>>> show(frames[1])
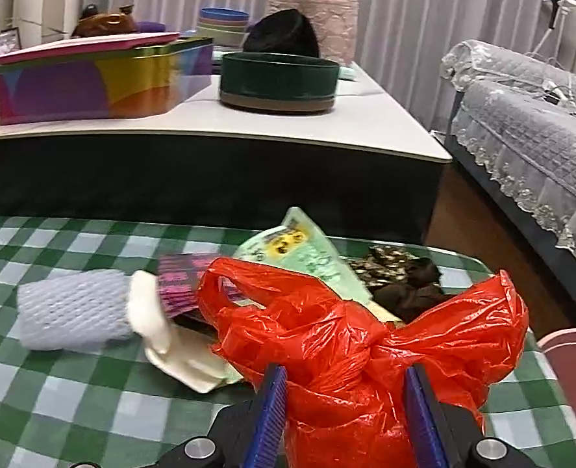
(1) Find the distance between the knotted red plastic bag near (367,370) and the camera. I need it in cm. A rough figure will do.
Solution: 12 cm.
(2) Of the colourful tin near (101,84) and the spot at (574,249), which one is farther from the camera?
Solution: The spot at (574,249).
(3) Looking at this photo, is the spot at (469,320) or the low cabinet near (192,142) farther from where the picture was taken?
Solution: The low cabinet near (192,142).
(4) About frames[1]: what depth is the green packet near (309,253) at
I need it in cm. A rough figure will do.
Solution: 28 cm.
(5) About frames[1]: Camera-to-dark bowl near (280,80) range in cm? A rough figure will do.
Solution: 41 cm.
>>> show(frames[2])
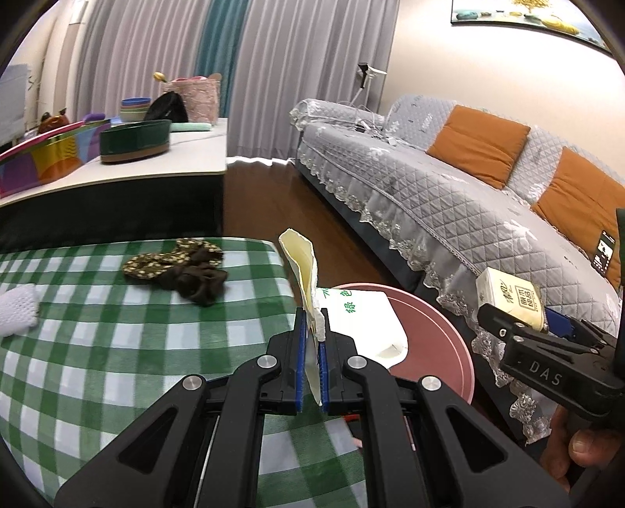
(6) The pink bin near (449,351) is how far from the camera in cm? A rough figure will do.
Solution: 30 cm.
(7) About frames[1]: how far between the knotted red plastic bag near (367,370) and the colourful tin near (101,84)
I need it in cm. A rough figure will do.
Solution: 39 cm.
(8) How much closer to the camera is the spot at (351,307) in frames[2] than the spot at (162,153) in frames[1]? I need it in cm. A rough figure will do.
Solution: 18 cm.
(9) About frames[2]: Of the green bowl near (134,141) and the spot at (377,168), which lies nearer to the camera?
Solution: The green bowl near (134,141).
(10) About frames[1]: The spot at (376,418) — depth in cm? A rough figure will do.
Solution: 11 cm.
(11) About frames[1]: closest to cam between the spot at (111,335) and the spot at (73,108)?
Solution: The spot at (111,335).
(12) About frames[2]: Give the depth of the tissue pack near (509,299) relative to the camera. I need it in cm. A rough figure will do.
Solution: 14 cm.
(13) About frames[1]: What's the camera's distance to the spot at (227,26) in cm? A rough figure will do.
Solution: 80 cm.
